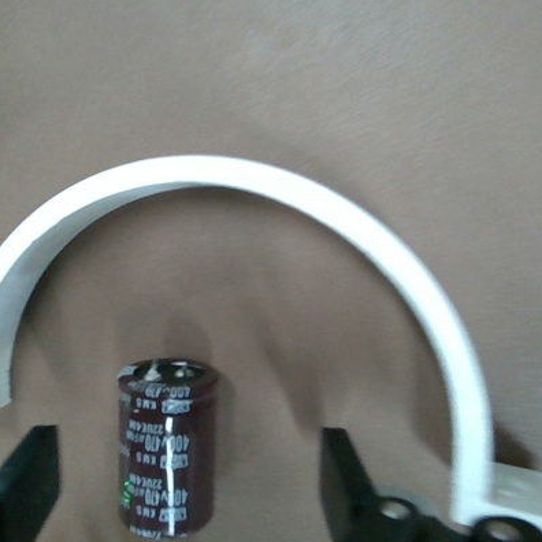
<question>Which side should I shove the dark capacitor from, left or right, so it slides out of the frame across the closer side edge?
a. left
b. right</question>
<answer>b. right</answer>
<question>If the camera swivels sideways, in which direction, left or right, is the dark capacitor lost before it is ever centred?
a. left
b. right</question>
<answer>b. right</answer>
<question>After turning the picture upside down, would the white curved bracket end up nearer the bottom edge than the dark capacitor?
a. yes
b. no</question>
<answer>a. yes</answer>
